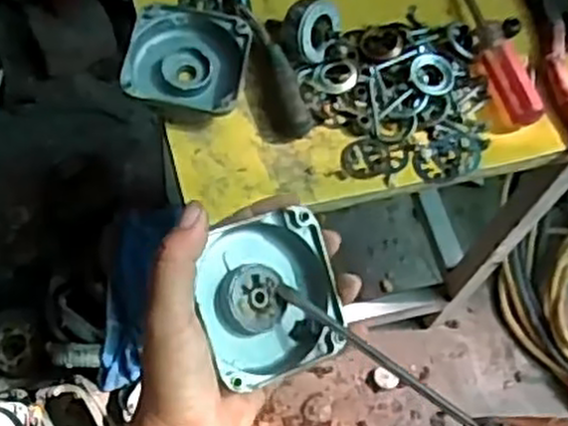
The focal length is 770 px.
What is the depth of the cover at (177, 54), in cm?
55.1
